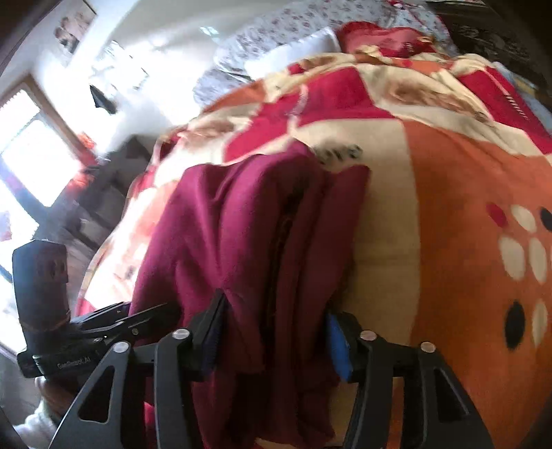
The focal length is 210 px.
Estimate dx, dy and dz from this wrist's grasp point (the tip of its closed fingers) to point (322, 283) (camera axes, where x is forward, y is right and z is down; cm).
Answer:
(-2.0, 2.6, -1.2)

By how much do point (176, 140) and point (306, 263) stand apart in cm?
67.0

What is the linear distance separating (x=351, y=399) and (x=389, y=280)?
0.280ft

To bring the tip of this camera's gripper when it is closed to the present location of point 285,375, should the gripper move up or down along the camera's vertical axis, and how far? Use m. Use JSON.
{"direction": "down", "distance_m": 0.034}

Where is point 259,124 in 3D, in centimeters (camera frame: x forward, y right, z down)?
(33.4, -2.2, -20.0)

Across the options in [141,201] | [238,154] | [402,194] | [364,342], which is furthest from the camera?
[141,201]

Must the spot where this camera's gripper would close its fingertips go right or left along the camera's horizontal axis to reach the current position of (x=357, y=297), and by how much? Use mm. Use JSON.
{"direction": "right", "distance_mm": 58}

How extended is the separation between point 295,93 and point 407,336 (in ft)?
1.581

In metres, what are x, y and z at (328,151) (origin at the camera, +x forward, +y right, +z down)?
(0.195, 0.057, -0.087)

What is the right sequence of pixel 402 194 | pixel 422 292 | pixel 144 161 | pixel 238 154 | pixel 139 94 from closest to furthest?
1. pixel 422 292
2. pixel 402 194
3. pixel 238 154
4. pixel 139 94
5. pixel 144 161

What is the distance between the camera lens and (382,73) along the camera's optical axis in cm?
27.9

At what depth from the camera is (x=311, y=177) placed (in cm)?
14.7

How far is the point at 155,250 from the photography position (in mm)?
163

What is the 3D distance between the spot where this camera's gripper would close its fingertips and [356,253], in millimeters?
71

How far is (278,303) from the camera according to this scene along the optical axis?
105 mm

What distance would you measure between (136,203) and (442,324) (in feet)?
2.195

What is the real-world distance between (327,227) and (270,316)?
0.200 feet

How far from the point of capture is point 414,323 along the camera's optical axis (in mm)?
107

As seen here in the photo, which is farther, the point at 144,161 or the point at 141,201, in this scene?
the point at 144,161

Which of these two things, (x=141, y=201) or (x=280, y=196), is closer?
(x=280, y=196)

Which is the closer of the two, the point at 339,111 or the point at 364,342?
the point at 364,342

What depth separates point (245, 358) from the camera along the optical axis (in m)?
0.095

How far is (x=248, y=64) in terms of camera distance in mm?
702

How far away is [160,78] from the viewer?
1.042 metres

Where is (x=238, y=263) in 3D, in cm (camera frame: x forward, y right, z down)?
(11.5, -1.9, 1.4)

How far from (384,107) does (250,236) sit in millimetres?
277

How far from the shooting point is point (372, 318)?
0.403 ft
